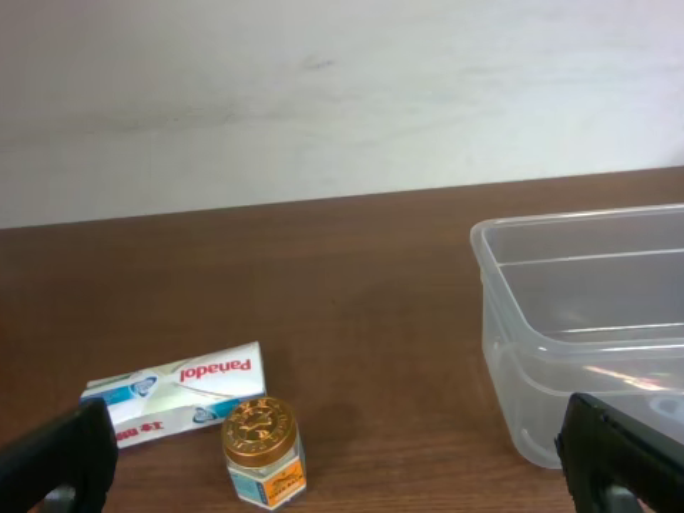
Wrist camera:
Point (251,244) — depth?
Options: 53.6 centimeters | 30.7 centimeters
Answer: 53.6 centimeters
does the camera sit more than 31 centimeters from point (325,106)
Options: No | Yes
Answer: Yes
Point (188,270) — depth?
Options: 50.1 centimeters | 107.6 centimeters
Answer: 50.1 centimeters
